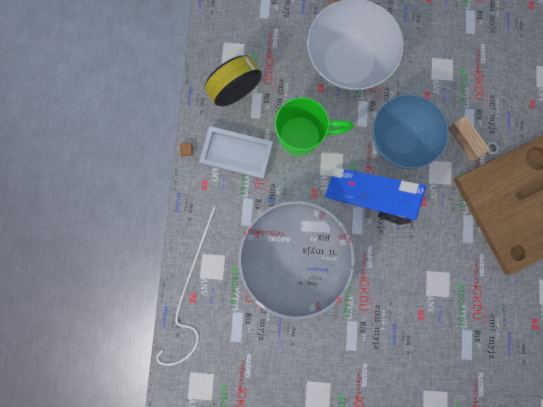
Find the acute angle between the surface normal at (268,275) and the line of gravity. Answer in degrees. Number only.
30

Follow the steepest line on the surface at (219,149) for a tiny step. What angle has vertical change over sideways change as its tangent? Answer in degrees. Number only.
0

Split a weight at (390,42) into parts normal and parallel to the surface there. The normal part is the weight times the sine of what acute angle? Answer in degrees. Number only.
24

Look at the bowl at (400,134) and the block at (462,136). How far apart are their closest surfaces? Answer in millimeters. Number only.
24

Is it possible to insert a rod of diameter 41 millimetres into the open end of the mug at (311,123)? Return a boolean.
true

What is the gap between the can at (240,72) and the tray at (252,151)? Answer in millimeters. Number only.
33

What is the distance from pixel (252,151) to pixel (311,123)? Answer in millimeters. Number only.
102

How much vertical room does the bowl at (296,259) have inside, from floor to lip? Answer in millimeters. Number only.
54

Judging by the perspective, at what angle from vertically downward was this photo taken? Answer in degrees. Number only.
5

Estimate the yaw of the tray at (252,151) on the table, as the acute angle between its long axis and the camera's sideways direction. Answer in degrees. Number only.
14

